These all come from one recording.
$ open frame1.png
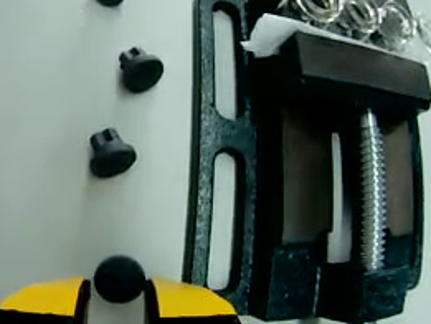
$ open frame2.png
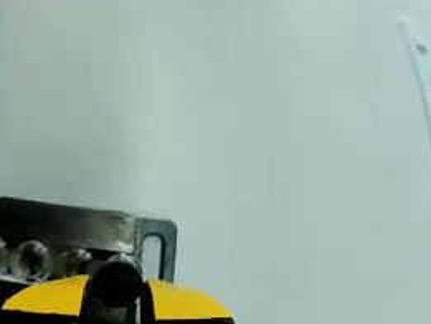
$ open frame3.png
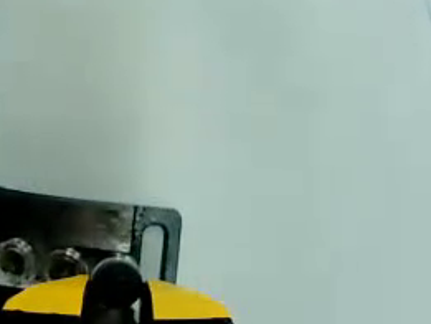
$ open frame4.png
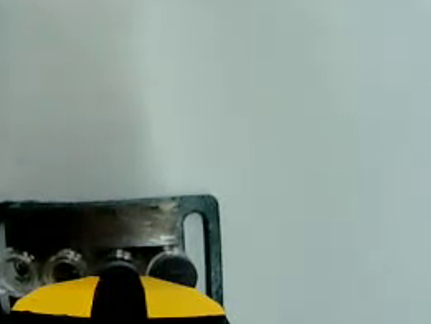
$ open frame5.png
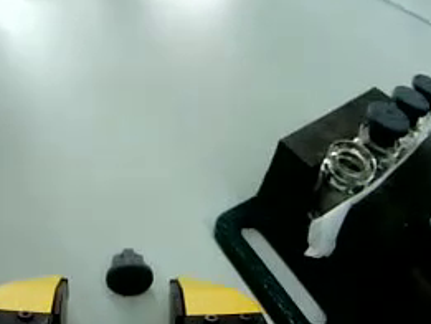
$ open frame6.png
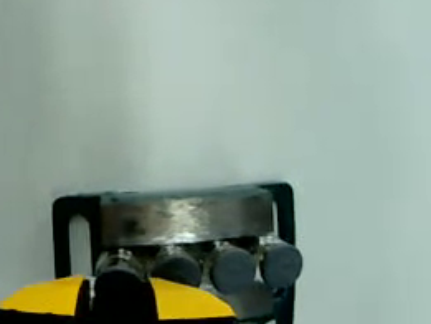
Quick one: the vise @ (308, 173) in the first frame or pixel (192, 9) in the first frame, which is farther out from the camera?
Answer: Pixel (192, 9) in the first frame
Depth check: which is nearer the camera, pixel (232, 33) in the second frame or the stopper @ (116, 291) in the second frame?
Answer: The stopper @ (116, 291) in the second frame
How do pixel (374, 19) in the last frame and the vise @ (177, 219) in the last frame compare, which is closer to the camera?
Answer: The vise @ (177, 219) in the last frame
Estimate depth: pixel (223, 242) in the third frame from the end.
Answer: 203 millimeters
